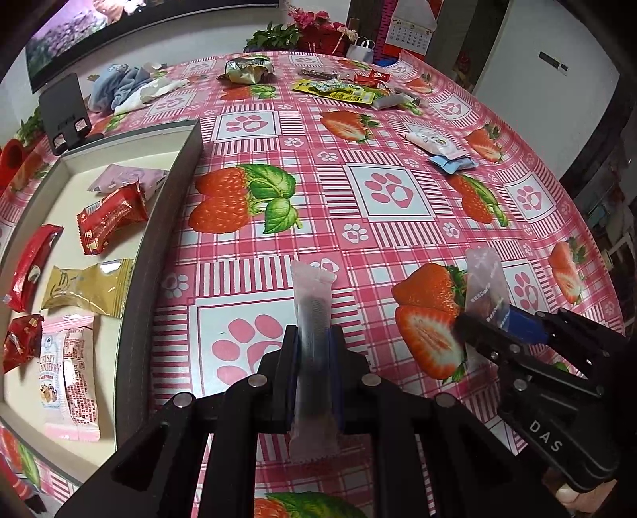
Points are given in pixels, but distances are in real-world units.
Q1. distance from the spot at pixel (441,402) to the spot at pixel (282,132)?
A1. 27 centimetres

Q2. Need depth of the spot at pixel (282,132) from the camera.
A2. 23 centimetres

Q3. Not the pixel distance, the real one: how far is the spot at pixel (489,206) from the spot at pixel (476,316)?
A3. 18 centimetres

